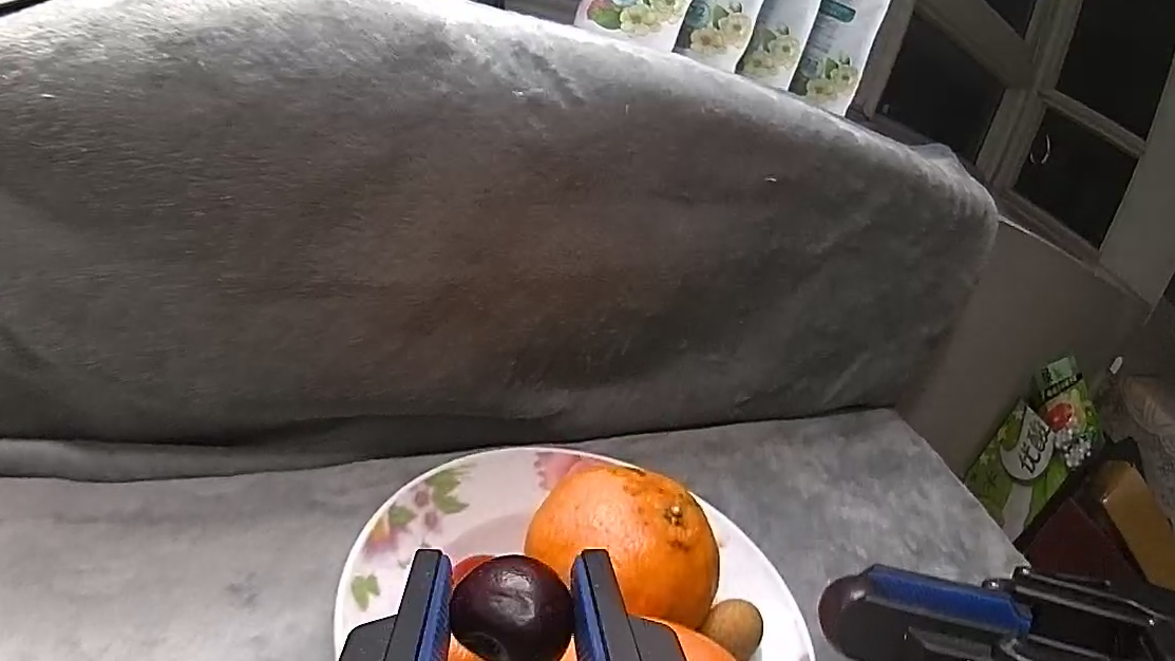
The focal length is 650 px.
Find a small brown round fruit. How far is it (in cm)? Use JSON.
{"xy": [510, 607], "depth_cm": 11.0}
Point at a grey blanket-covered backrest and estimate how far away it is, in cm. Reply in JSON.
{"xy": [292, 207], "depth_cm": 20.0}
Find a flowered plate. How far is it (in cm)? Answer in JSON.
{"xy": [474, 503], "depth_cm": 25.6}
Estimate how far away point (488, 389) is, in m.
0.290
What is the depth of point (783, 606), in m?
0.239
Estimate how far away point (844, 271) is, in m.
0.341
